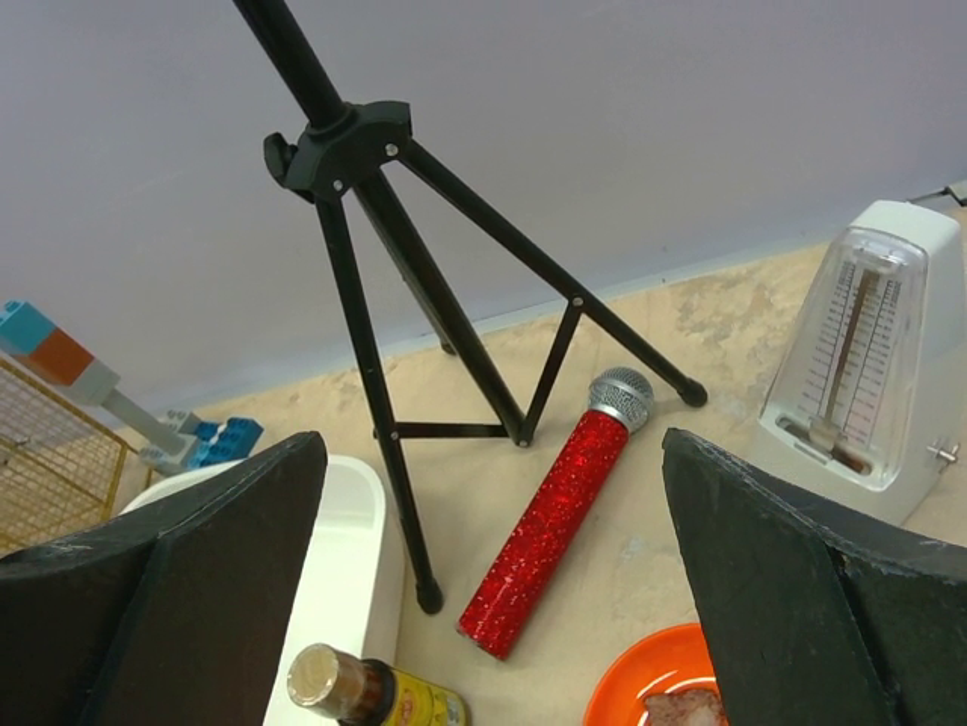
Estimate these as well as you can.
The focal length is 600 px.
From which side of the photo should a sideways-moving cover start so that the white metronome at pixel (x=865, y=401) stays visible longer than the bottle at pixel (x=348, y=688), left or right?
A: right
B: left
B
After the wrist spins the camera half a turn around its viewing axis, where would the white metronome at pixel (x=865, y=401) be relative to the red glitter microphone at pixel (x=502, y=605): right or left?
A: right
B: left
B
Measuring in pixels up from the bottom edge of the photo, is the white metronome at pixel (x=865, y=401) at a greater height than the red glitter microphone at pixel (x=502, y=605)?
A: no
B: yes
B
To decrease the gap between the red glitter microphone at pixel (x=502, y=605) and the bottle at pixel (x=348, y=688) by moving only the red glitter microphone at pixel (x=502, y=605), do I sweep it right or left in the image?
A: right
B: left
B
